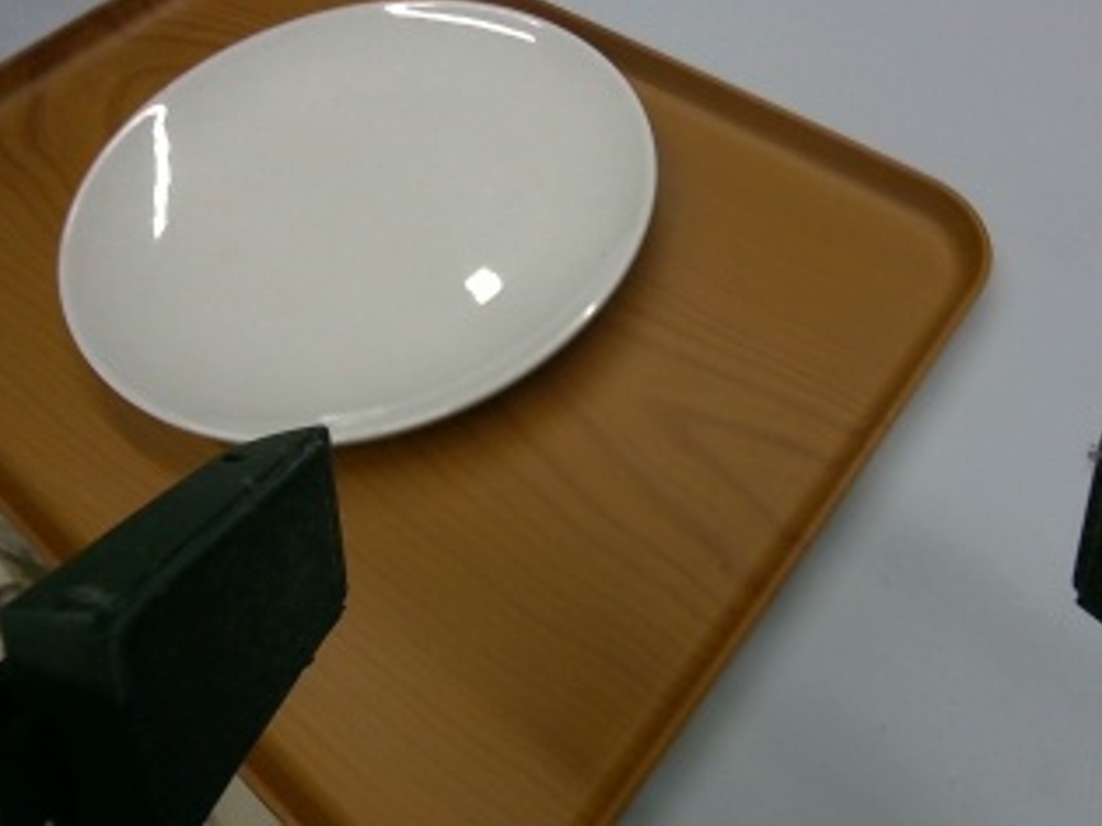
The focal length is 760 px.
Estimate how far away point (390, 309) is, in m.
0.253
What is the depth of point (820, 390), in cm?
23.5
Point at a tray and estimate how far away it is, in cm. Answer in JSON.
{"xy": [690, 460], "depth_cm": 22.6}
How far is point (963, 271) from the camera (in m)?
0.252
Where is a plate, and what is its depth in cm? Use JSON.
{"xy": [358, 204], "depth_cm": 27.7}
